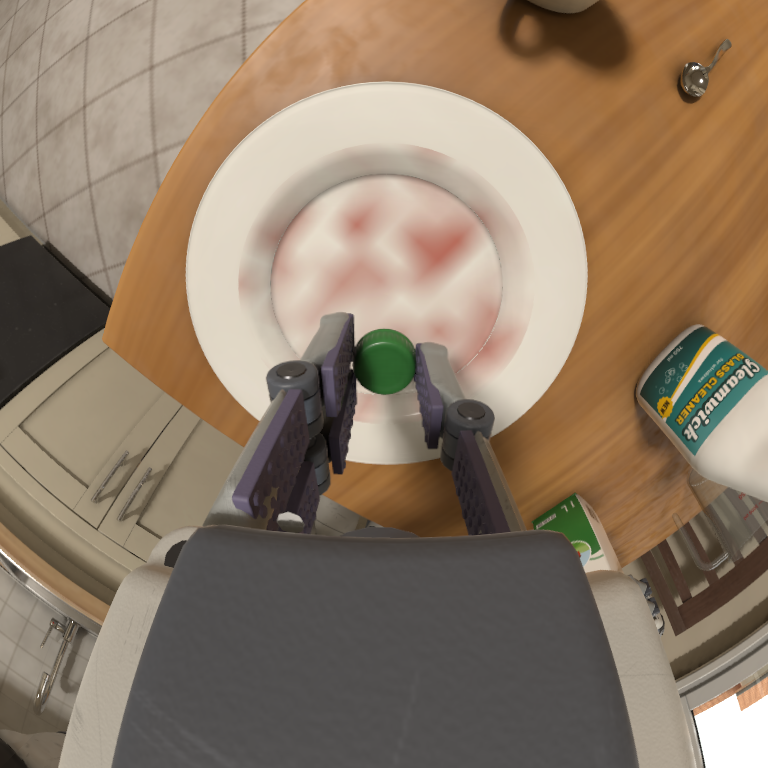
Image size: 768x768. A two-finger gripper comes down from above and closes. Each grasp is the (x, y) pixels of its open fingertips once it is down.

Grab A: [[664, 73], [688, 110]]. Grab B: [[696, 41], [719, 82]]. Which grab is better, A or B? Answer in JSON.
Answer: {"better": "B", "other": "slips"}

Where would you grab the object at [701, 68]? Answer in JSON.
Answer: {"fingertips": [[696, 52], [713, 79]]}

